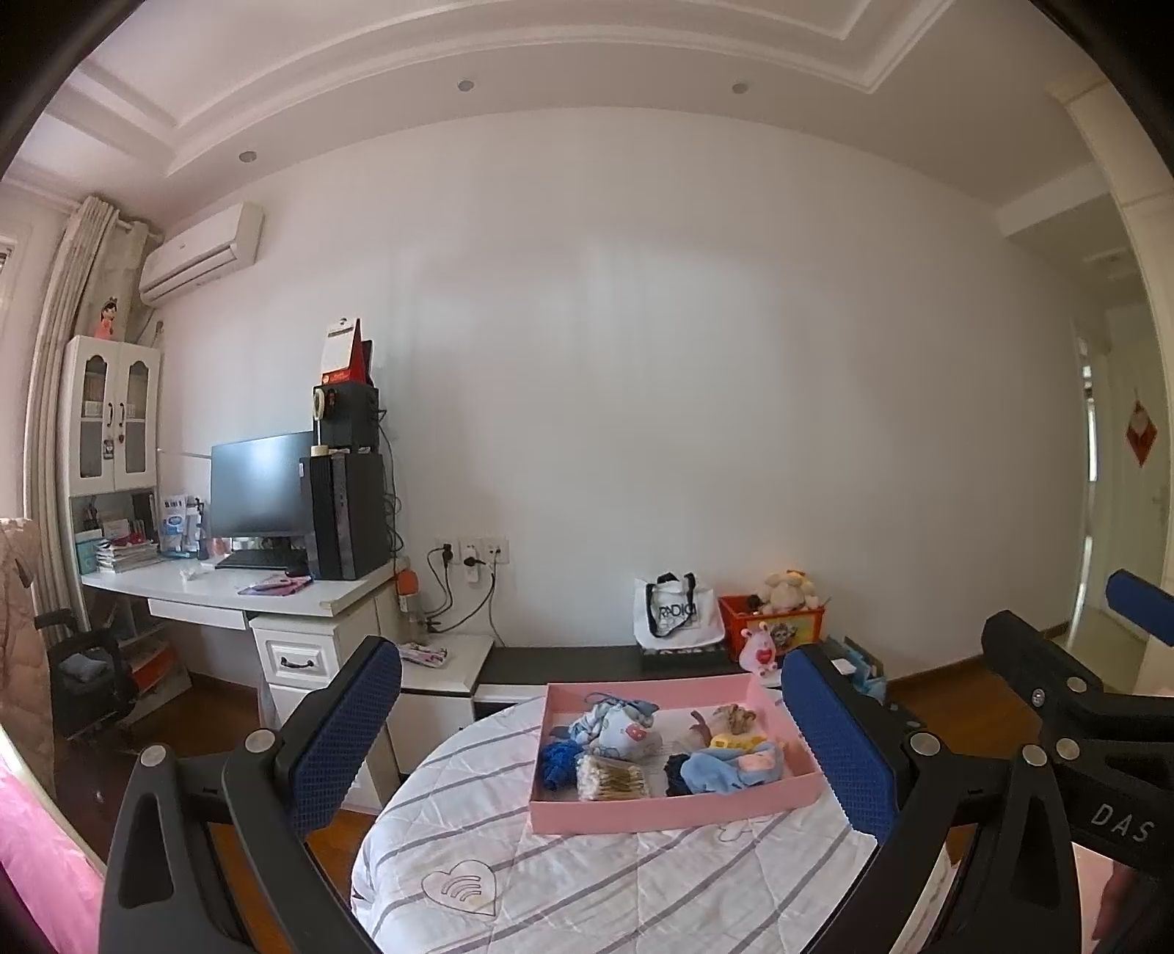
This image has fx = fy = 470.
I'm curious how wide the white bag is. A rough figure will do.
1 foot

distance camera the red box seen at x=792, y=627
A rough figure will do.
5 feet

The white bag is how far from the camera? A rough figure will do.
5 feet

